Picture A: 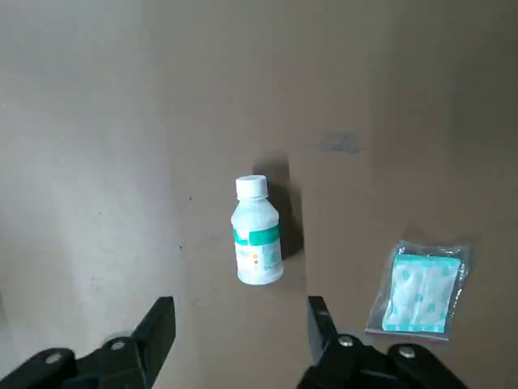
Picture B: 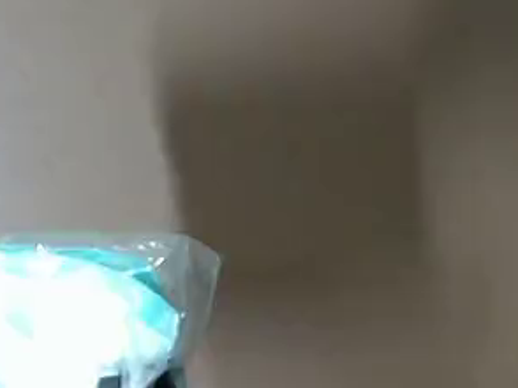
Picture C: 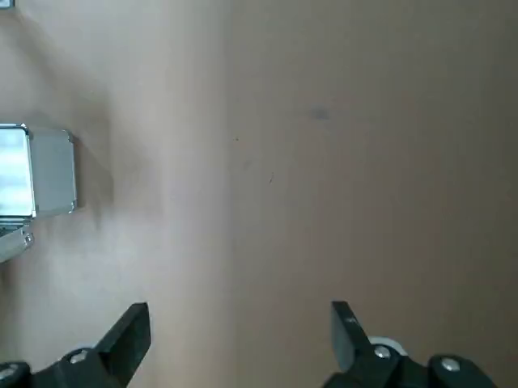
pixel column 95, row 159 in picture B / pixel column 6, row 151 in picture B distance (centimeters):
3.1
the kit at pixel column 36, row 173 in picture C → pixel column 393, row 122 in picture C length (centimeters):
62.9
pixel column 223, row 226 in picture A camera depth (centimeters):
33.3
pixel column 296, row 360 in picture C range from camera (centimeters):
64.0
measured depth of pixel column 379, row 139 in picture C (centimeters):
58.5
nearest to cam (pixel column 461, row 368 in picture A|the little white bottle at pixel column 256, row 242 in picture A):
little white bottle at pixel column 256, row 242 in picture A
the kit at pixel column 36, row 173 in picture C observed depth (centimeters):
51.7
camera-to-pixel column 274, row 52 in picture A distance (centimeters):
29.0
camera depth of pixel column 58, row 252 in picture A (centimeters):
35.5
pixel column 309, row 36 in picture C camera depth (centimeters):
57.2
